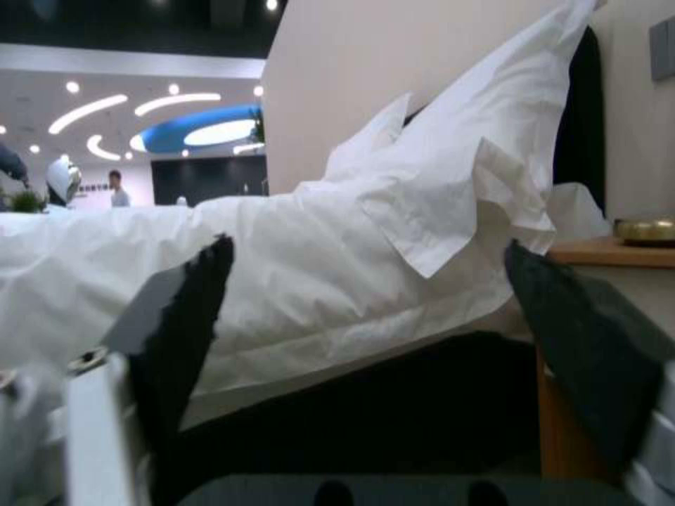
<question>Let me know the depth of the spot at [645, 242].
A. 36.9 inches
B. 17.7 inches
C. 4.1 inches
D. 8.5 inches</question>
<answer>B. 17.7 inches</answer>
<question>Which is closest to the camera between the spot at [378, 136] and the spot at [493, 283]?
A. the spot at [378, 136]
B. the spot at [493, 283]</question>
<answer>B. the spot at [493, 283]</answer>
<question>What's the depth of the spot at [616, 209] in this frame?
A. 44.2 inches
B. 30.6 inches</question>
<answer>B. 30.6 inches</answer>
<question>Which is nearest the camera out of the spot at [444, 36] and the spot at [240, 223]?
A. the spot at [240, 223]
B. the spot at [444, 36]</question>
<answer>A. the spot at [240, 223]</answer>
<question>What depth does the camera see the spot at [296, 337] at?
A. 17.6 inches
B. 47.5 inches
C. 78.2 inches
D. 28.9 inches</question>
<answer>A. 17.6 inches</answer>
<question>Estimate how far the spot at [616, 209] lies from the spot at [444, 36] in the physical scene.
A. 28.5 inches
B. 16.4 inches
C. 49.5 inches
D. 86.1 inches</question>
<answer>A. 28.5 inches</answer>
